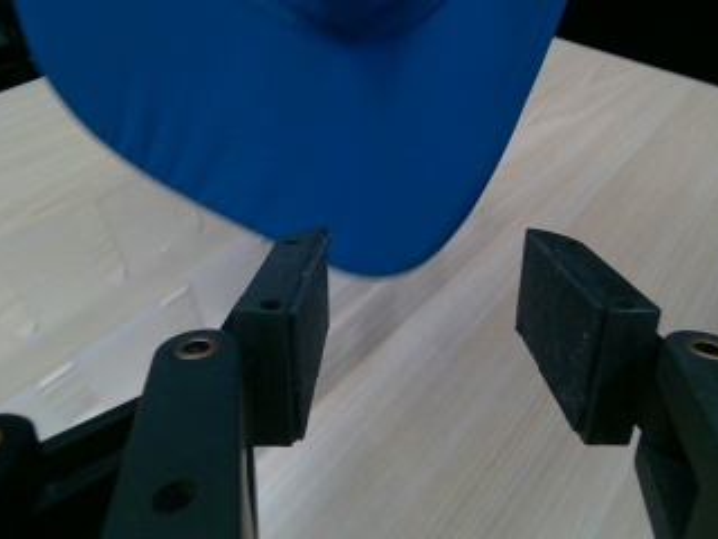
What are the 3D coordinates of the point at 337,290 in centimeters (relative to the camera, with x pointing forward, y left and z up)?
(24.5, 1.0, -1.1)

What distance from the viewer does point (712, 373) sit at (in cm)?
6.3

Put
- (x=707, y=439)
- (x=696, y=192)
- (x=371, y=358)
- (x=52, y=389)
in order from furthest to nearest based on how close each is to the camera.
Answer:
1. (x=696, y=192)
2. (x=371, y=358)
3. (x=52, y=389)
4. (x=707, y=439)

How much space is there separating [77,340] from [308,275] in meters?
0.17

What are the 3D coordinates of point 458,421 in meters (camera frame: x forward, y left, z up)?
(0.196, -0.041, -0.062)

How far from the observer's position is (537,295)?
0.10m

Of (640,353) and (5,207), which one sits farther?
(5,207)

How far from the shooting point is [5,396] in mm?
209

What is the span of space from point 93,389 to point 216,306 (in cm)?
4.5

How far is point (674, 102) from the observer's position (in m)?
0.35

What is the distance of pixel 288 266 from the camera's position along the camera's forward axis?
0.10m

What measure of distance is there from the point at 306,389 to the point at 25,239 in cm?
15.4

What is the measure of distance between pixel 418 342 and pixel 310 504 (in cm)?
8.2

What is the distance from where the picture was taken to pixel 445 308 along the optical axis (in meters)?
0.23

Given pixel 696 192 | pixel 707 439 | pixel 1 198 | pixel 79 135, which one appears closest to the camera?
pixel 707 439

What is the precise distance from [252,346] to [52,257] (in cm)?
15.5

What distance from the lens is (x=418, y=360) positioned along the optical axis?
21.7cm

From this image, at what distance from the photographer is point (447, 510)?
0.17m

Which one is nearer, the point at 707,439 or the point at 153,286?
the point at 707,439

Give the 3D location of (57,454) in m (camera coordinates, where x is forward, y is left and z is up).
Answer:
(0.067, 0.040, -0.025)

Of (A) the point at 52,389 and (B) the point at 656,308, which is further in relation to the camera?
(A) the point at 52,389

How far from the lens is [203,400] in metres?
0.07

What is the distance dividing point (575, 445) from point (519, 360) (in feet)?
0.14
